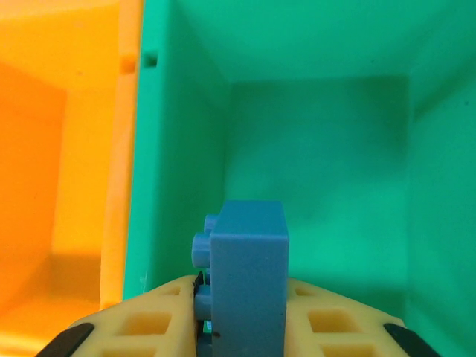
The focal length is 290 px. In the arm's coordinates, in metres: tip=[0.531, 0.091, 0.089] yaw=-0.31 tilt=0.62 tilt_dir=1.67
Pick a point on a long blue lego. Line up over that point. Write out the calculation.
Long blue lego: pixel (243, 243)
Spot straight below the gripper: (240, 292)
Error right in the picture ≈ 0.009 m
Error up in the picture ≈ 0.018 m
Picture right, in the arm's axes = (cos(yaw), sin(yaw)) = (cos(-0.31), sin(-0.31)) = (0.952, -0.305)
Picture up, in the arm's axes = (-sin(yaw), cos(yaw)) = (0.305, 0.952)
Move = error right × picture right + error up × picture up = 0.009 × (0.952, -0.305) + 0.018 × (0.305, 0.952) = (0.014, 0.014) m
New position = tip + move = (0.531, 0.091) + (0.014, 0.014) = (0.545, 0.105) m
Distance to move = √(0.014² + 0.014²) = 0.01980 m
Lined up already (within 0.02 m)? 0.01980 < 0.02, so yes
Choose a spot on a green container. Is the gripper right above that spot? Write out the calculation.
Green container: pixel (329, 108)
Spot straight below the gripper: (240, 292)
Error right in the picture ≈ 0.032 m
Error up in the picture ≈ 0.083 m
Picture right, in the arm's axes = (cos(yaw), sin(yaw)) = (cos(-0.31), sin(-0.31)) = (0.952, -0.305)
Picture up, in the arm's axes = (-sin(yaw), cos(yaw)) = (0.305, 0.952)
Move = error right × picture right + error up × picture up = 0.032 × (0.952, -0.305) + 0.083 × (0.305, 0.952) = (0.056, 0.069) m
New position = tip + move = (0.531, 0.091) + (0.056, 0.069) = (0.587, 0.160) m
Distance to move = √(0.056² + 0.069²) = 0.089 m
Lined up (within 0.02 m)? 0.089 ≥ 0.02, so no
